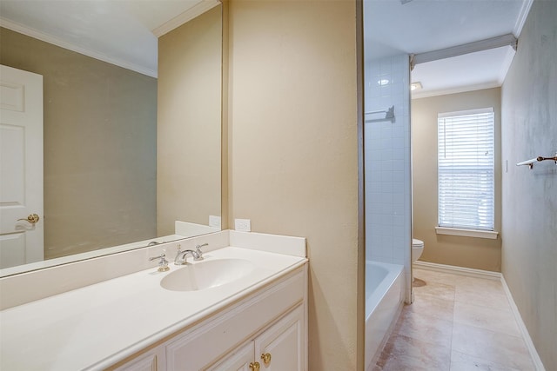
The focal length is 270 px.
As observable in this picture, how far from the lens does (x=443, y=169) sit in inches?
144

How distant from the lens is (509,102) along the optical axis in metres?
2.75

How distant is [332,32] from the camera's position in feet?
4.50

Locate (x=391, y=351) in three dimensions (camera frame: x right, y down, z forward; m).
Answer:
(0.81, 1.20, 1.95)

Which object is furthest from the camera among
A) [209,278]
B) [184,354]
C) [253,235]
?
[253,235]

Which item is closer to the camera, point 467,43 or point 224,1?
point 224,1

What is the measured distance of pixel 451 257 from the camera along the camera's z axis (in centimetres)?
360

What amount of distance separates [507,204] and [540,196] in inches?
54.9

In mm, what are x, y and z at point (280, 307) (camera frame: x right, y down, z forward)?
(10, 541, 1202)

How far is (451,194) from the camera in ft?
11.9

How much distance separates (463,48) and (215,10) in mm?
2332

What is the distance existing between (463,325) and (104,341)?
267 centimetres

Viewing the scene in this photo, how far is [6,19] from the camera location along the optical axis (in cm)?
91

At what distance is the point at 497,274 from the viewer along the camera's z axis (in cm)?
332

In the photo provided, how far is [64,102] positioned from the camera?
1042 mm

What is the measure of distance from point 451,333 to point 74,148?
2777mm

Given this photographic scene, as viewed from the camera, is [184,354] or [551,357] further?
[551,357]

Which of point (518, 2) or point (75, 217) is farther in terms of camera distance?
point (518, 2)

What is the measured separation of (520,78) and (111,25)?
2.98 m

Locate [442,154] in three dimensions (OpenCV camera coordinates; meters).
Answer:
(2.21, -0.42, 3.64)

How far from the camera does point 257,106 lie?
1611 mm

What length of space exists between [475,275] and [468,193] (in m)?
1.05

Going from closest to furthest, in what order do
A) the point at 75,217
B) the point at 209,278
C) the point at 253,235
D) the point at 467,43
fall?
the point at 75,217 < the point at 209,278 < the point at 253,235 < the point at 467,43
